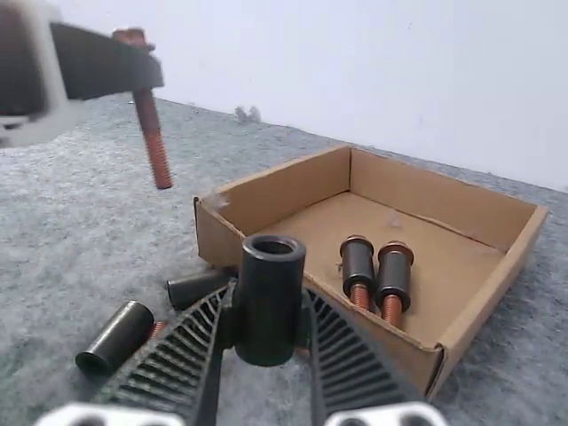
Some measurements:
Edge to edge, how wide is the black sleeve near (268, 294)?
roughly 1.9 centimetres
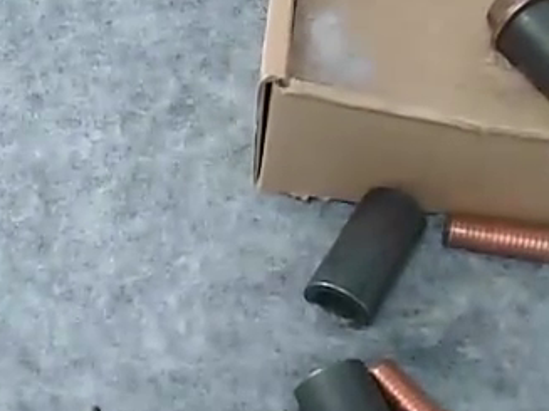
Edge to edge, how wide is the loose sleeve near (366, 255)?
roughly 1.7 centimetres
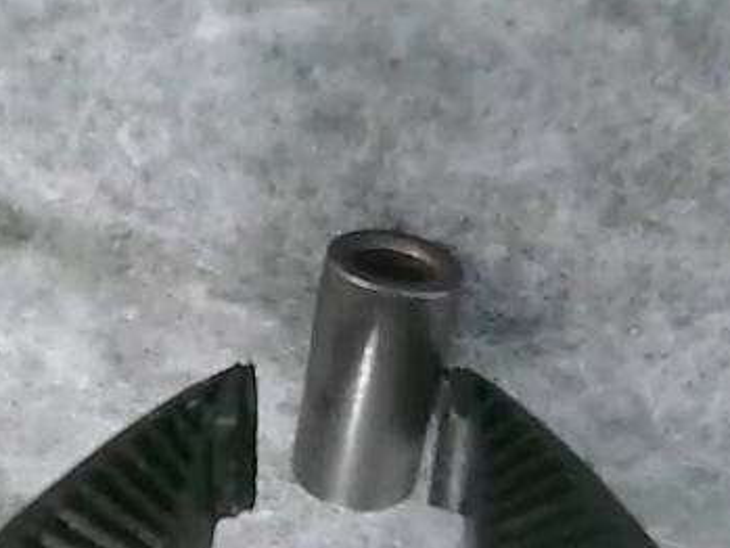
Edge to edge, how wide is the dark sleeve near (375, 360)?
roughly 1.8 centimetres
